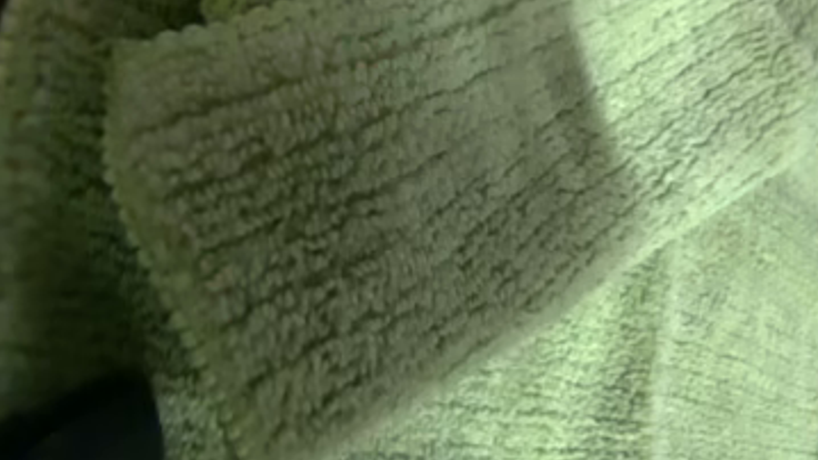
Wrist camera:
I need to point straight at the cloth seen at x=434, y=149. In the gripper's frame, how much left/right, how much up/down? 0.8 centimetres to the left, 2.4 centimetres up
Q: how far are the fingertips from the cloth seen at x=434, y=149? 3.8 centimetres
